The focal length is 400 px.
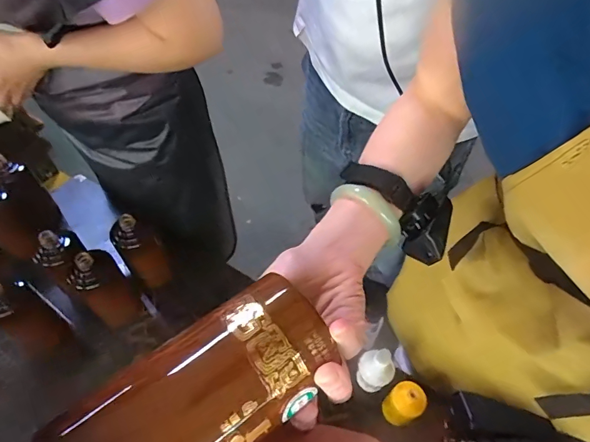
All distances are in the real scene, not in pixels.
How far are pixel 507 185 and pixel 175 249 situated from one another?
29.42 inches

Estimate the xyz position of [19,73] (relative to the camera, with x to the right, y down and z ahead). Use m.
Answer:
(-0.357, -0.191, 0.517)

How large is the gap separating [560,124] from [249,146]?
221.1 centimetres

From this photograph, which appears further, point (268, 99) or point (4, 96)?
point (268, 99)

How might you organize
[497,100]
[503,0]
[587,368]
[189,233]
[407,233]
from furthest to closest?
[189,233], [587,368], [407,233], [497,100], [503,0]

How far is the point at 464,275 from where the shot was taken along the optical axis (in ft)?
1.690

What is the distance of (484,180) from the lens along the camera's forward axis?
0.563m

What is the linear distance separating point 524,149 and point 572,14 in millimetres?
83

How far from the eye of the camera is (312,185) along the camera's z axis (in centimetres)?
102.3

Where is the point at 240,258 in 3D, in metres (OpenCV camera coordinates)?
(-0.204, 0.141, 1.489)

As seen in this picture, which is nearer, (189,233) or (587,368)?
(587,368)

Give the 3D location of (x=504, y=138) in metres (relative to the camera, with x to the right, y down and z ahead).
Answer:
(0.146, -0.058, 0.278)

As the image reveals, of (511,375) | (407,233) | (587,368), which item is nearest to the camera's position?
(407,233)

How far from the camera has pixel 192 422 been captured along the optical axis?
0.222 meters

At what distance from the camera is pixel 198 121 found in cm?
75.1

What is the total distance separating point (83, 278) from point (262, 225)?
951 millimetres

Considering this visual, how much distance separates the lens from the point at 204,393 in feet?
0.750

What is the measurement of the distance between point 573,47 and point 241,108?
2208 millimetres

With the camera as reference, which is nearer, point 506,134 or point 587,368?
point 506,134

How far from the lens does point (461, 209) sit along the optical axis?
1.840ft

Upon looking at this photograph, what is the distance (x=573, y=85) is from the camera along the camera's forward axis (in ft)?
0.727

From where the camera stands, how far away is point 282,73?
2426 millimetres

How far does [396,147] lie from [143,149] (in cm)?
51.0
